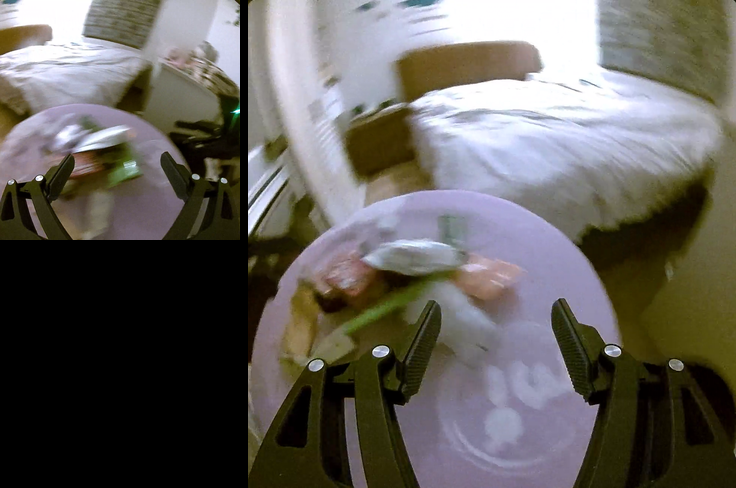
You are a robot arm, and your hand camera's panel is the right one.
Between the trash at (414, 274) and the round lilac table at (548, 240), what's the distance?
18.9 cm.
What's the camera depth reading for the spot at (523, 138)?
70.7 cm.
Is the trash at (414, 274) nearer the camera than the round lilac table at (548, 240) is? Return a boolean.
True
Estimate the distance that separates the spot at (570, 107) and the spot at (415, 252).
149.7 cm.
